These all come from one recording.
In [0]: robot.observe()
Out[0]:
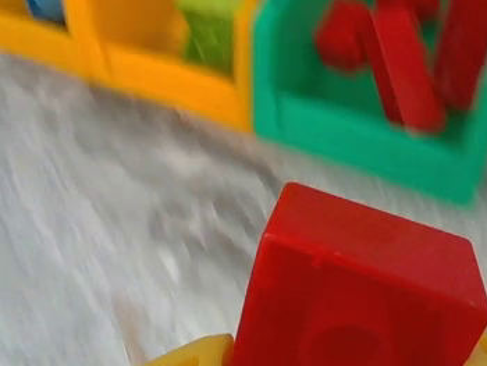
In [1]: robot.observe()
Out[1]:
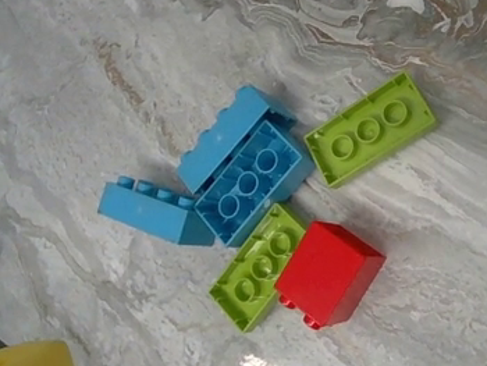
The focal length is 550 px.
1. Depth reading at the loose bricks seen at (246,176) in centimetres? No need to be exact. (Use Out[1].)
29 cm.
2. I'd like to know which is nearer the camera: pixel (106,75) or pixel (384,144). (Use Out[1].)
Pixel (384,144).
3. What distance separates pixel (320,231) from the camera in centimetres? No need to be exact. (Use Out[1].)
25 cm.
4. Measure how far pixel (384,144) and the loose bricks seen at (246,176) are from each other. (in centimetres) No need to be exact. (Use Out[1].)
7 cm.
